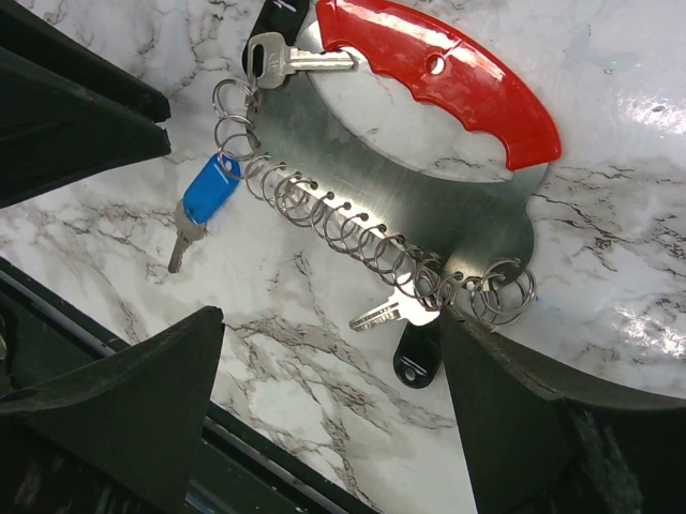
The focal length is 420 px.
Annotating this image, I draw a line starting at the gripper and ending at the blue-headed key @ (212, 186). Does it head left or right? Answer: Left
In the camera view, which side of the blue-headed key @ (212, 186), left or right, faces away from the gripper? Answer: Left
